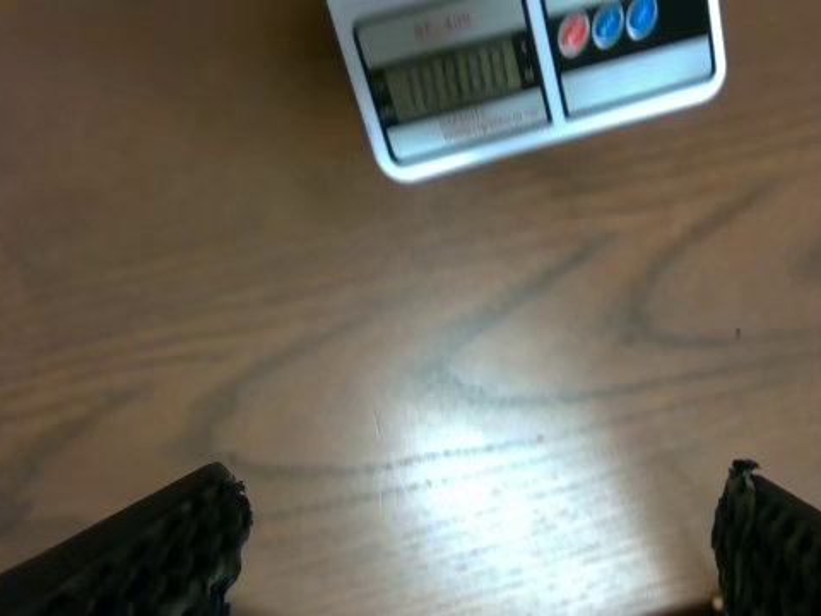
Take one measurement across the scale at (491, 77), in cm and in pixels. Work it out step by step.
Real size: about 14.9 cm
Opposite edges: (356, 91), (717, 91)
Apparent size = 717 - 356 = 361 px
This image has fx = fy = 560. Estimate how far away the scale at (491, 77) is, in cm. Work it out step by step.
Distance = focal length * real size / apparent size = 560 * 14.9 / 361 = 23.1 cm
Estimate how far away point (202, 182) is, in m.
0.230
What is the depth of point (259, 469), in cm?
25.1
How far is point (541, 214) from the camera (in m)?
0.247
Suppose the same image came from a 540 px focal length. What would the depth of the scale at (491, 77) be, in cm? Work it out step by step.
Distance = focal length * real size / apparent size = 540 * 14.9 / 361 = 22.3 cm
